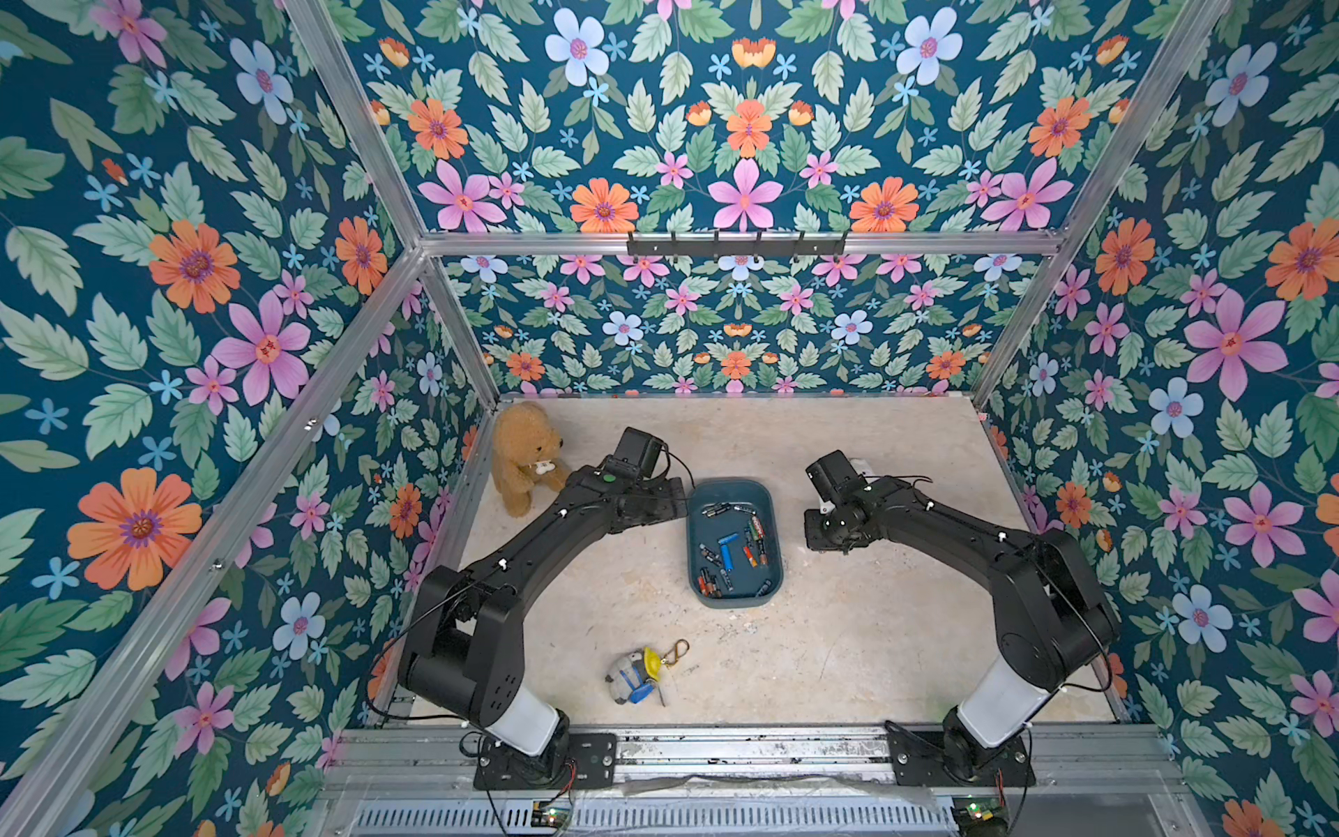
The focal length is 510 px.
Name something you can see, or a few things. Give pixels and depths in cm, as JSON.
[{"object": "keychain toy with yellow cap", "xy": [633, 678], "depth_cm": 78.7}]
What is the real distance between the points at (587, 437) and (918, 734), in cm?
84.3
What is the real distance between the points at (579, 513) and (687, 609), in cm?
40.6
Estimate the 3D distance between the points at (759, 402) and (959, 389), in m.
0.496
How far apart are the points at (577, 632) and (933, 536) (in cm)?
60.9
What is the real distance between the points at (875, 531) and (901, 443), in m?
0.532
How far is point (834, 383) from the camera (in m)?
1.240
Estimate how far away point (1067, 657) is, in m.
0.466
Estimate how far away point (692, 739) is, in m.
0.786
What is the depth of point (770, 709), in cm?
80.4
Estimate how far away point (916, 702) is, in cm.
80.7
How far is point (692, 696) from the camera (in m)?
0.813
